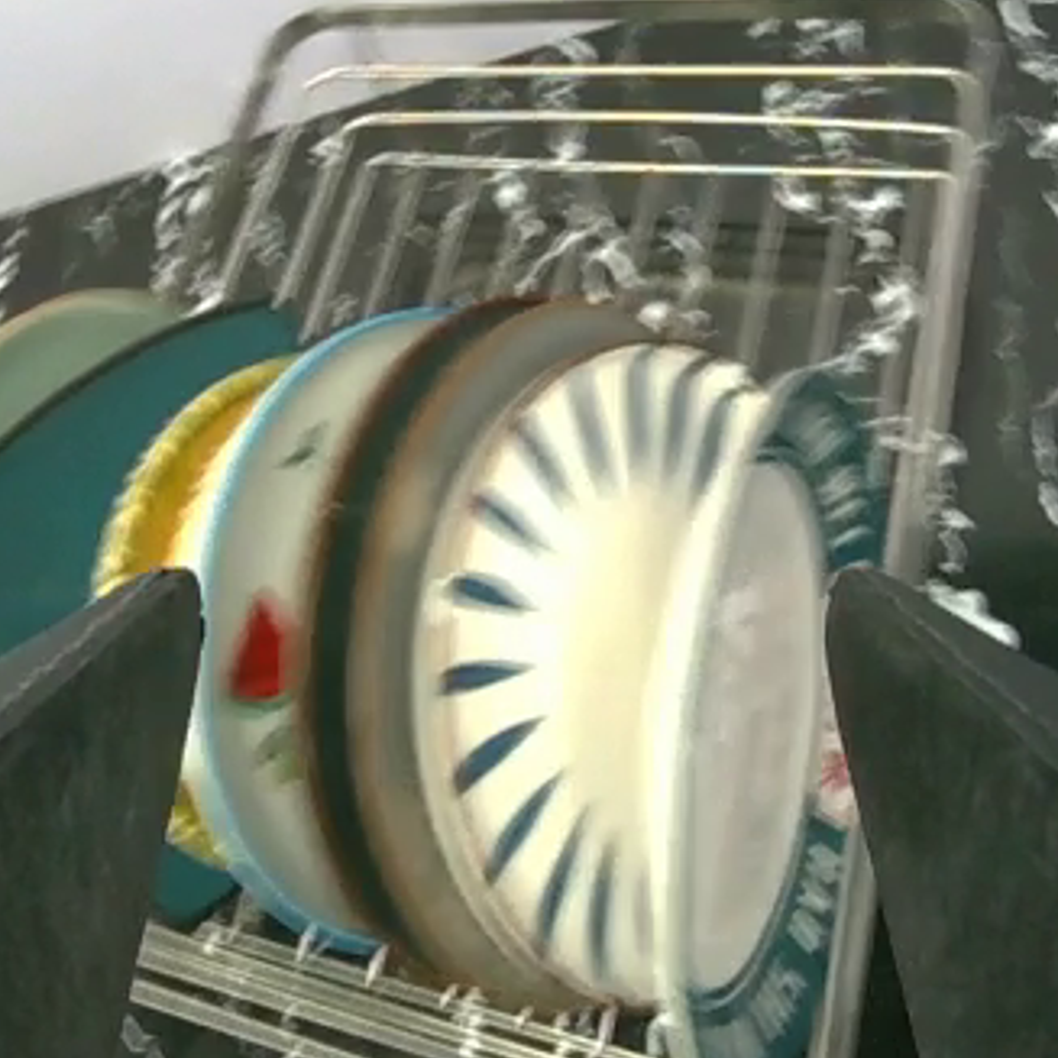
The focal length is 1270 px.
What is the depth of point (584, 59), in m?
0.66
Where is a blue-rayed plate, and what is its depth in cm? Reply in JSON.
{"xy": [558, 545], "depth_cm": 37.6}
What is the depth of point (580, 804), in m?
0.37
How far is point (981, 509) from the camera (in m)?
0.49
